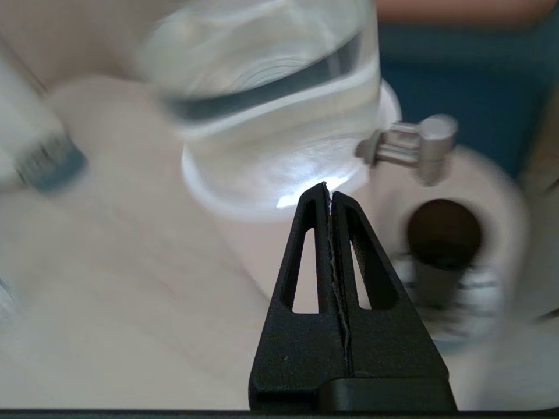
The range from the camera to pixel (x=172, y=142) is 32.3 inches.
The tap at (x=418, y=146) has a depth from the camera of 11.4 inches.
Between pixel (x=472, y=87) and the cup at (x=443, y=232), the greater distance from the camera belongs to pixel (x=472, y=87).
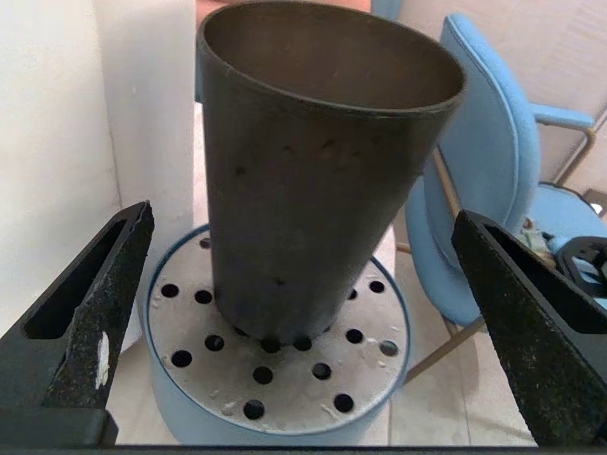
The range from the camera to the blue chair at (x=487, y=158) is 24.1 inches.
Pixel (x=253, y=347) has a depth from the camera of 6.6 inches.
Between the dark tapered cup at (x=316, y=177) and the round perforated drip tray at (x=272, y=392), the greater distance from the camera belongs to the round perforated drip tray.
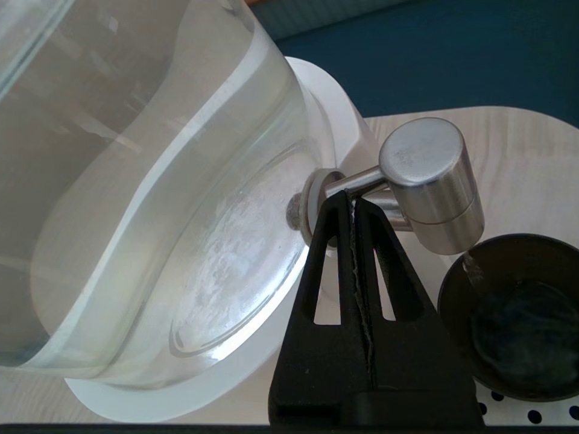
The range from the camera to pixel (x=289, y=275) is 6.3 inches.
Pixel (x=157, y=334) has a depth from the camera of 6.1 inches.
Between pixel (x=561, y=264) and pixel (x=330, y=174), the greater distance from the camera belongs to pixel (x=561, y=264).
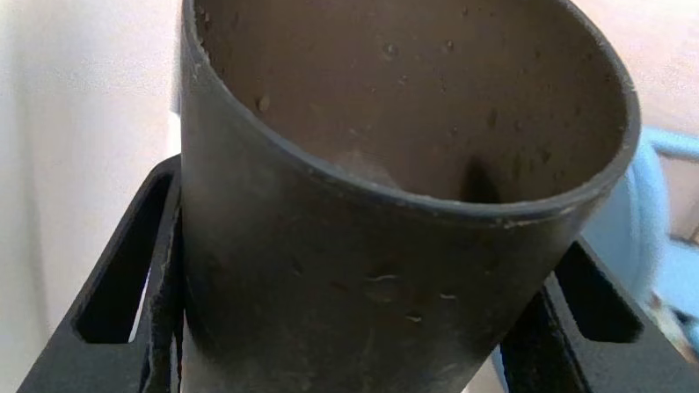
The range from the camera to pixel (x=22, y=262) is 4.5 inches.
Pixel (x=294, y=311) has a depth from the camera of 3.1 inches.
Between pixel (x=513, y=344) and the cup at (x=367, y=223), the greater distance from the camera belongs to pixel (x=513, y=344).
